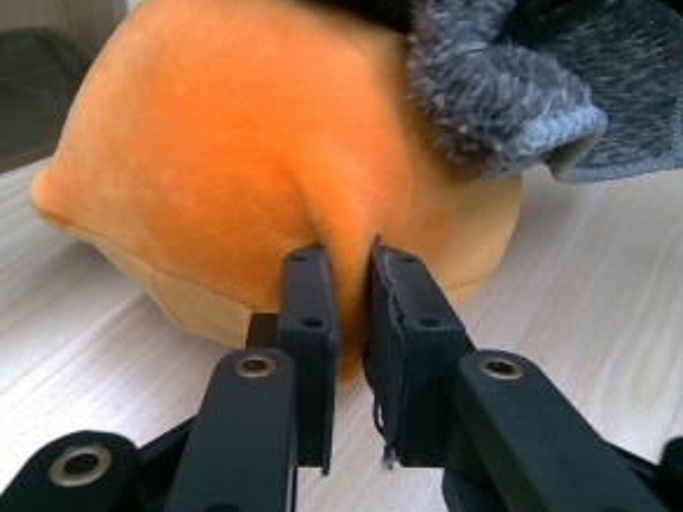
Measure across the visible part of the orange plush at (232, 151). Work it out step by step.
True span ≈ 12.3 cm
Opposite edges: (88, 79), (483, 277)
Span in pixels = √((483 - 88)² + (277 - 79)²) = 442 px
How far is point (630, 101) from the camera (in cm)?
17.4
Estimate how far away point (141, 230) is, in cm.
13.3
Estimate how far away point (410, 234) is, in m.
0.121
